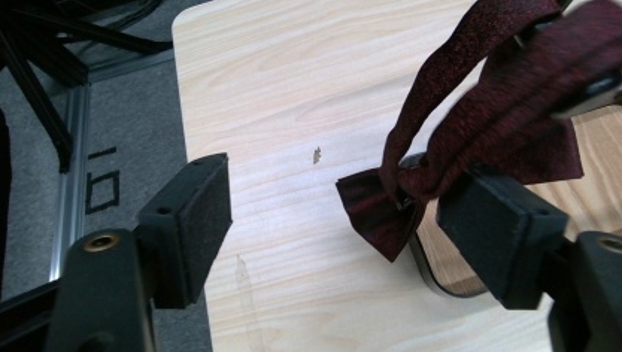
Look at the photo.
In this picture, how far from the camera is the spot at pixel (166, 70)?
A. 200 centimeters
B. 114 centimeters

B. 114 centimeters

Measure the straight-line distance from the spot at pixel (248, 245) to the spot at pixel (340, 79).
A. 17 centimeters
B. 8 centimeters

A. 17 centimeters

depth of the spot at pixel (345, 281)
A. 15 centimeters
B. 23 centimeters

B. 23 centimeters

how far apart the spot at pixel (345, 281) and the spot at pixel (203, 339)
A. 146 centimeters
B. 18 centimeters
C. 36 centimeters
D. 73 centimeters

D. 73 centimeters

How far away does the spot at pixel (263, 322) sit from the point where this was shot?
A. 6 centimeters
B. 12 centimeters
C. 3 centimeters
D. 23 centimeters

D. 23 centimeters

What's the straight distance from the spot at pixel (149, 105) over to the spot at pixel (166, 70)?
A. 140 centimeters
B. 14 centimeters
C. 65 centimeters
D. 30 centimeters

B. 14 centimeters

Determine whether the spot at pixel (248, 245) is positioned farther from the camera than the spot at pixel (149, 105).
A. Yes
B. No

B. No

